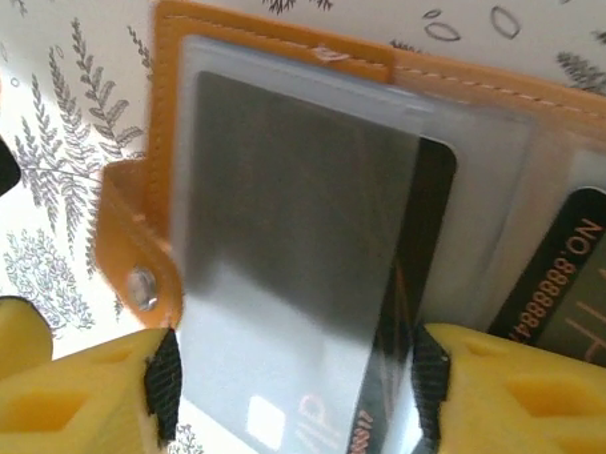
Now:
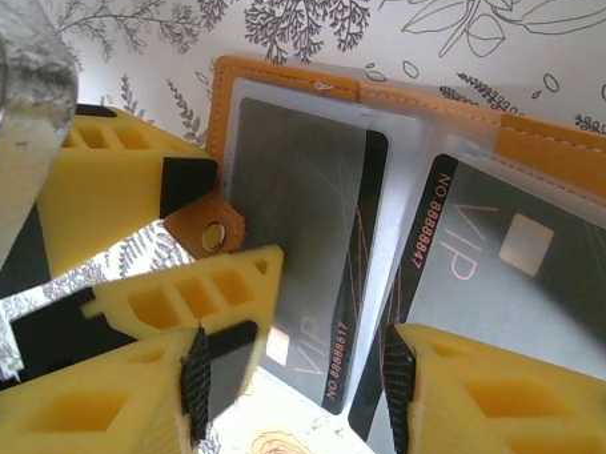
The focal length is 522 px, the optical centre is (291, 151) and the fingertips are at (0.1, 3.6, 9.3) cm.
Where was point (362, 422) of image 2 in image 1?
out of view
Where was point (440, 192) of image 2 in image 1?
[576, 247]
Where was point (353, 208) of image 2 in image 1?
[389, 258]
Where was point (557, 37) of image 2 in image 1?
out of view
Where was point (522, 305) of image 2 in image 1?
out of view
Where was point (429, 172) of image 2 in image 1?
[555, 214]
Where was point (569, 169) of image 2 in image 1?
out of view
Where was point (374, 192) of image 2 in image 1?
[428, 236]
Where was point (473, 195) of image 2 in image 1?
out of view
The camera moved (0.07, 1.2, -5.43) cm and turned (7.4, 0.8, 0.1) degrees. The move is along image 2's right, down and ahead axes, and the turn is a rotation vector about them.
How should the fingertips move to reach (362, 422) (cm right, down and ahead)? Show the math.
Match in image 1: out of view, so can't triangulate
Depth ≈ 15.1 cm
Right of the camera = (x - centre x) × depth / focal length = (362 - 291) × 15.1 / 522 = 2.1 cm
Down from the camera = (y - centre y) × depth / focal length = (422 - 151) × 15.1 / 522 = 7.8 cm
Offset = (right, down, depth) - fingertips = (2.1, 7.8, 15.1) - (0.1, 3.6, 9.3) = (2.0, 4.2, 5.8) cm
Between the fingers? no
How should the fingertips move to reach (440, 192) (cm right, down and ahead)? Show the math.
Match in image 1: (576, 247)
Lens distortion: small
Without the rotation = (576, 247) rotated by (-7.4, -0.8, -0.1) degrees = (576, 317)
Parallax in x = 576 - 440 = 136 px
Pixels from centre = 576 - 291 = 285 px
Depth = (focal length × move right - pixels from centre × move ahead) / parallax = (522 × 0.07 - 285 × (-5.43)) / 136 = (36.54 - (-1547.55)) / 136 = 1584.09 / 136 = 11.6 cm
Right of the camera = (x - centre x) × depth / focal length = (440 - 291) × 11.6 / 522 = 3.3 cm
Down from the camera = (y - centre y) × depth / focal length = (192 - 151) × 11.6 / 522 = 0.9 cm
Offset = (right, down, depth) - fingertips = (3.3, 0.9, 11.6) - (0.1, 3.6, 9.3) = (3.2, -2.7, 2.3) cm
Between the fingers? no
